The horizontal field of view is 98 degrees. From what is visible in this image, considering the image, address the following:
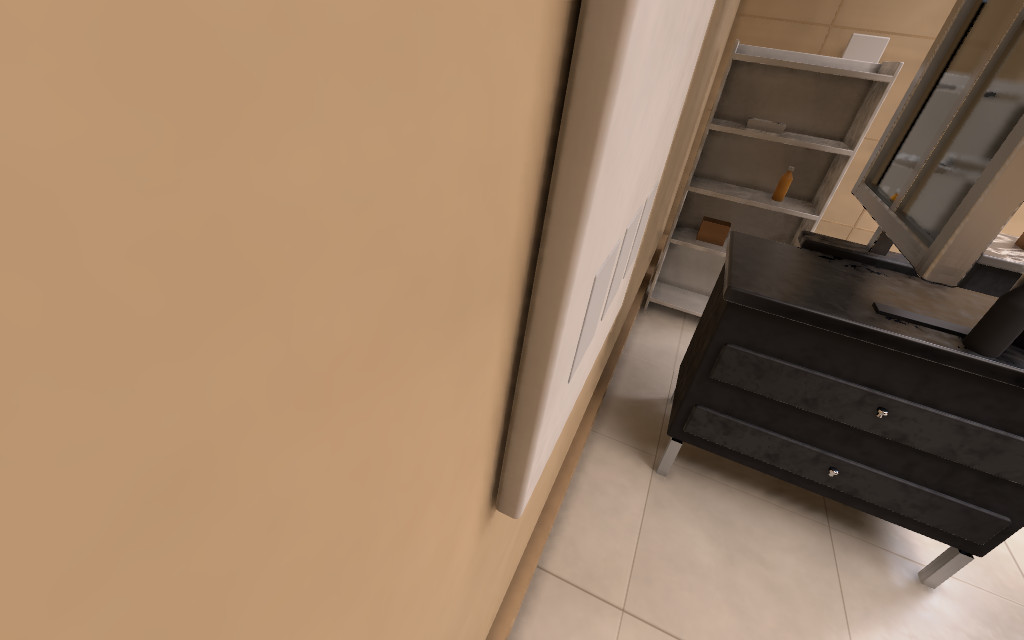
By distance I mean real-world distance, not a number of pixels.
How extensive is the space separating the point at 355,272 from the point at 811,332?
1.337 m

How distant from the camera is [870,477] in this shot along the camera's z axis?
129.4 cm

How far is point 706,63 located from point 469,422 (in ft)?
5.804

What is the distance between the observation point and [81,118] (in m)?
0.079

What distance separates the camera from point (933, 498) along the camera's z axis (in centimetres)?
124.7

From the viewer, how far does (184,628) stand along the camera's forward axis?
14.2cm

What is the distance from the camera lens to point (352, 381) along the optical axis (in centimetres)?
18.4

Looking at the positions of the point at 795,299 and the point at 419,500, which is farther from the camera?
the point at 795,299

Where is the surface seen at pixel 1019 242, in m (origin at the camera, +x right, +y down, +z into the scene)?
(2.237, -0.342, 1.952)

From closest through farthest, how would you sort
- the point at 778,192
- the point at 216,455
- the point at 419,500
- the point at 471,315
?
the point at 216,455 < the point at 471,315 < the point at 419,500 < the point at 778,192

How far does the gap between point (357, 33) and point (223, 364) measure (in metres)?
0.102

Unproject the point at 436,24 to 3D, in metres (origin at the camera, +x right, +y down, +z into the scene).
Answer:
(-0.027, -0.106, 0.159)

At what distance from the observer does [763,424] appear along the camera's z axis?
4.496ft

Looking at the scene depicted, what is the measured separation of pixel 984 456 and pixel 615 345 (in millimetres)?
1204

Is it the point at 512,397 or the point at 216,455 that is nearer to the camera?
the point at 216,455

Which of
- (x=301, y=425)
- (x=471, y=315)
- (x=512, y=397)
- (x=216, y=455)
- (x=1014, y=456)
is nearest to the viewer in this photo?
(x=216, y=455)

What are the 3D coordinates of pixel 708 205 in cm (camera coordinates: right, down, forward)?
(107.5, -62.6, 242.2)

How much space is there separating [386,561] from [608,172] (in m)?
0.314

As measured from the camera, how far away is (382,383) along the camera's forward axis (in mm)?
207

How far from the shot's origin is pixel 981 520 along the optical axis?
1.221m

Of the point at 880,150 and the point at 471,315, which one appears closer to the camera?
the point at 471,315

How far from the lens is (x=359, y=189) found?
0.150 metres
